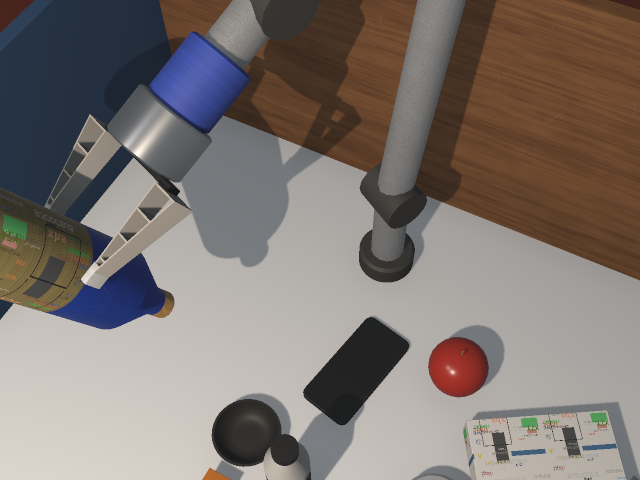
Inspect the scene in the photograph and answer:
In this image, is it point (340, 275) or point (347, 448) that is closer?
point (347, 448)

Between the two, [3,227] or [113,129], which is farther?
[113,129]

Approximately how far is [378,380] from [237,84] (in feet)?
1.583

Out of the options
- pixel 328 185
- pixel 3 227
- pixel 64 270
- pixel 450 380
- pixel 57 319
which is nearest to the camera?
pixel 3 227

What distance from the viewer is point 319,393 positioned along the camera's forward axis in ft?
3.350

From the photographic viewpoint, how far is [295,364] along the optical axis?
1.052m

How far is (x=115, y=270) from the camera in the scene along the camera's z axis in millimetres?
704

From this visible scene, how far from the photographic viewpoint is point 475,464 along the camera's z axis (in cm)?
94.2

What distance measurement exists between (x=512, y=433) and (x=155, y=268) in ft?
1.755

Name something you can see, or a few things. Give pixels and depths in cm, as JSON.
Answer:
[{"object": "phone", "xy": [355, 370], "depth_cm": 103.8}]

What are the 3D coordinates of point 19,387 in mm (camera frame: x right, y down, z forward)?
(-393, 193, 1039)

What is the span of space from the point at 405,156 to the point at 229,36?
297mm

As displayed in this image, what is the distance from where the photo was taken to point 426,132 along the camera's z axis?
893 mm

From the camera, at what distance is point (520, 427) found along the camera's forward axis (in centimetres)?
96.6

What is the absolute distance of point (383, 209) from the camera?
0.981 meters

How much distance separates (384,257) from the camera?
3.577ft

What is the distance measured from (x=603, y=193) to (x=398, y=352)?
334 mm

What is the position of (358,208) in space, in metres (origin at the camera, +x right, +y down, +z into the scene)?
(0.058, -0.047, 1.189)
